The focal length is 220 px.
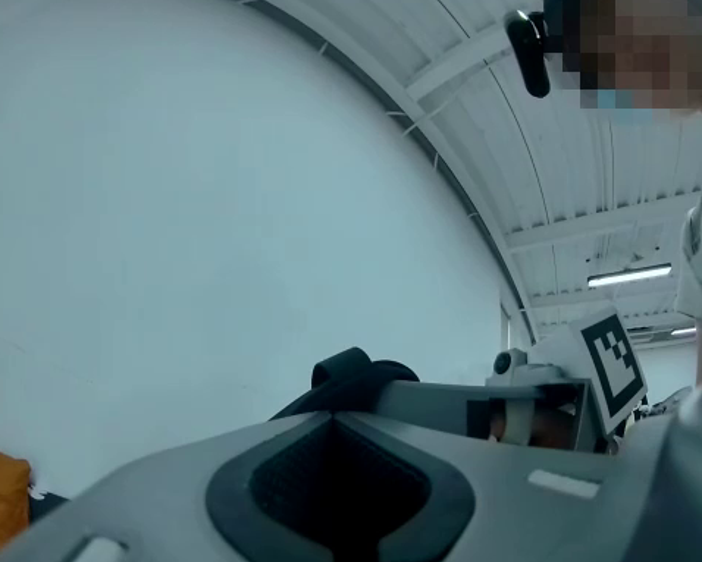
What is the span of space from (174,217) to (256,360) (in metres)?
0.410

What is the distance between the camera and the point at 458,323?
1387 mm

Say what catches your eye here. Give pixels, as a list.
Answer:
- black strap [359, 370]

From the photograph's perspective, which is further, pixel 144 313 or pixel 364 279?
pixel 364 279

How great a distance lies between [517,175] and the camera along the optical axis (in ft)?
5.411

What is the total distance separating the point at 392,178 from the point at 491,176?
1222mm

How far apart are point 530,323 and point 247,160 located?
5.284 meters

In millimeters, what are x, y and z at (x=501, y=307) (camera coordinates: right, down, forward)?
(2360, 367, 3128)

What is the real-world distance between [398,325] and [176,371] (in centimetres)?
80.4

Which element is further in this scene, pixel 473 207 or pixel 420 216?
pixel 473 207

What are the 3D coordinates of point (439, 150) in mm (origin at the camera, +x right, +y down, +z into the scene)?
(651, -955, 1470)

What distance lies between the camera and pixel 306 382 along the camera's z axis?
57.9cm

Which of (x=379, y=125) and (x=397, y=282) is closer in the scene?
(x=397, y=282)

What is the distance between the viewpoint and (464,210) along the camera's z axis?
1.996 meters

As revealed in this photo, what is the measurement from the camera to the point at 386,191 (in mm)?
1092

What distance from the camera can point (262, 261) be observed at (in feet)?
1.886

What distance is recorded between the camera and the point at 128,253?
0.350 metres

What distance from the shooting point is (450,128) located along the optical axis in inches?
57.60
